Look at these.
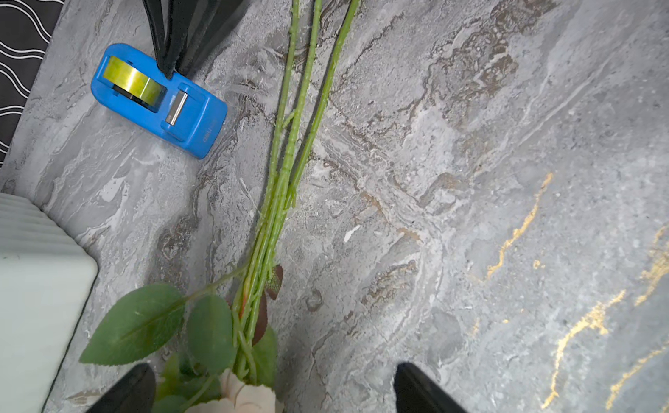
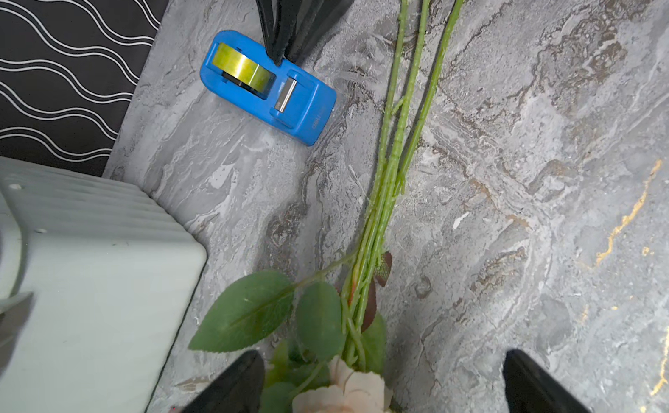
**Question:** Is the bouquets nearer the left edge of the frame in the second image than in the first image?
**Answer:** No

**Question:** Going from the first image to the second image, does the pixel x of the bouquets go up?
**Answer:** Yes

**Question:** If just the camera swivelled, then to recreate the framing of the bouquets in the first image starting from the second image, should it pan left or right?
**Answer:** Right

